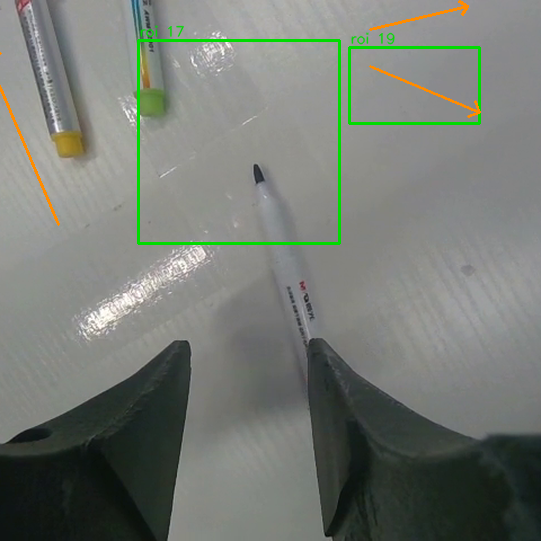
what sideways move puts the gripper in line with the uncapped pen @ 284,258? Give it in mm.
Right by 13 mm.
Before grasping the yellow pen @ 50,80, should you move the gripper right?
No.
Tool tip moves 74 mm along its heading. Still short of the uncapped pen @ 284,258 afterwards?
No.
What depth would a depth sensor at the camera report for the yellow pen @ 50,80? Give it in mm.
~154 mm.
